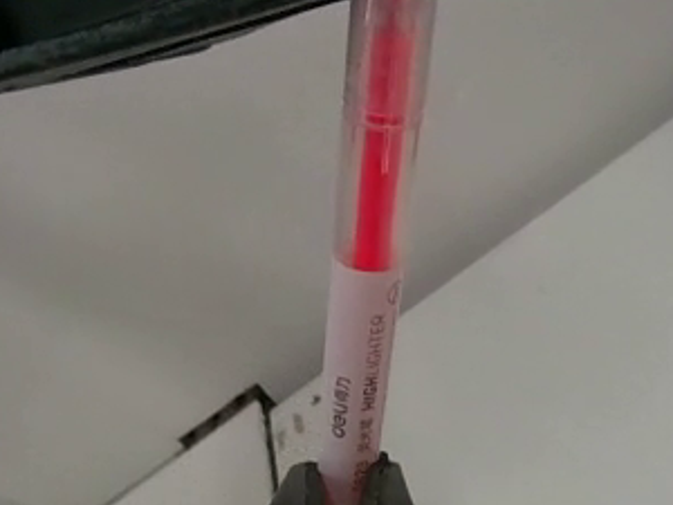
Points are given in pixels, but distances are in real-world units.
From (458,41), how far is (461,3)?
0.027 meters

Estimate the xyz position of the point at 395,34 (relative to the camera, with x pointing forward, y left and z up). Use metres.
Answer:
(0.104, -0.007, 0.024)

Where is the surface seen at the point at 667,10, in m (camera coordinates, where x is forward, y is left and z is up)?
(0.696, -0.256, 0.186)

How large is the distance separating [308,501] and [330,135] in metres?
0.598

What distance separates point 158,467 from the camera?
31.68 inches

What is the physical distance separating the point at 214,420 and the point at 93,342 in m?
0.126

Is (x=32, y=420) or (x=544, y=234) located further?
(x=32, y=420)

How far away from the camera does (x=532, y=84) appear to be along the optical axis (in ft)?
2.317

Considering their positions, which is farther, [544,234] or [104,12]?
[544,234]

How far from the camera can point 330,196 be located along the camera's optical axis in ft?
2.366

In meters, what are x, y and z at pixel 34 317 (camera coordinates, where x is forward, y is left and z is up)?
(0.732, 0.245, -0.054)

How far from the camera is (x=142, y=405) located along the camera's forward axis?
778 millimetres

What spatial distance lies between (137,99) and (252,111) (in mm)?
83

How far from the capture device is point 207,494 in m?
0.711

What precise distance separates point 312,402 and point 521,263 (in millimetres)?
201

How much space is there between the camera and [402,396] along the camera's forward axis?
0.643 m

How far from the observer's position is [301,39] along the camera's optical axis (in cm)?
67.2

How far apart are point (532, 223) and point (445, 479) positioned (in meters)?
0.247

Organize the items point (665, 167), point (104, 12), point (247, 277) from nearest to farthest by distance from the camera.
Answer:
1. point (104, 12)
2. point (665, 167)
3. point (247, 277)

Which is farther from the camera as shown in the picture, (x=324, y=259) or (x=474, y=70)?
(x=324, y=259)

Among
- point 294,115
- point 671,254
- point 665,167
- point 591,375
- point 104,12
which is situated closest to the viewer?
point 104,12

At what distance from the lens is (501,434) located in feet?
1.779

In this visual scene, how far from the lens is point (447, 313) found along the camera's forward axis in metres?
0.688
